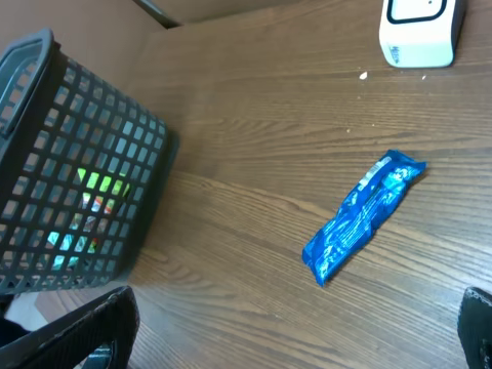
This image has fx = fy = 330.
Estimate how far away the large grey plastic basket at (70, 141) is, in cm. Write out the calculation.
Physical size ~ 38.6 cm
Edge pixels: (69, 58), (69, 288)
Size in the image = 288 - 58 = 230 px
Depth = focal length * physical size / size in the image = 330 * 38.6 / 230 = 55.4 cm
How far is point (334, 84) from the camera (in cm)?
52.5
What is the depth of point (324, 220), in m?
0.459
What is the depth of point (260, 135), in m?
0.580
